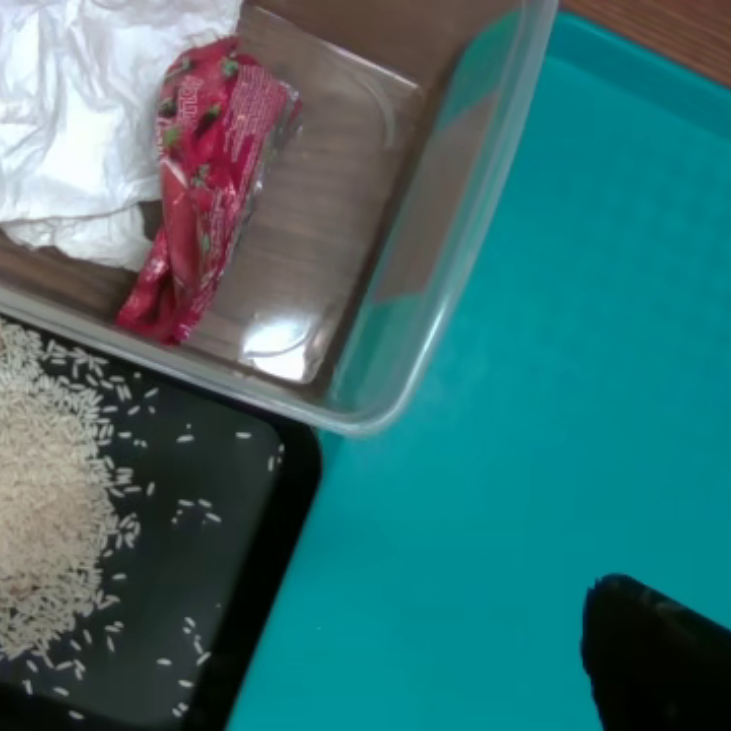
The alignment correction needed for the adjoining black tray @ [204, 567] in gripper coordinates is 31 mm to the left and 141 mm down.
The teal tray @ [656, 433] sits 326 mm from the camera.
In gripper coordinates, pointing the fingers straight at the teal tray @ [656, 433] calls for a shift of 191 mm to the right and 101 mm down.
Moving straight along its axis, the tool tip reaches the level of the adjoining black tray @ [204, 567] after 158 mm.
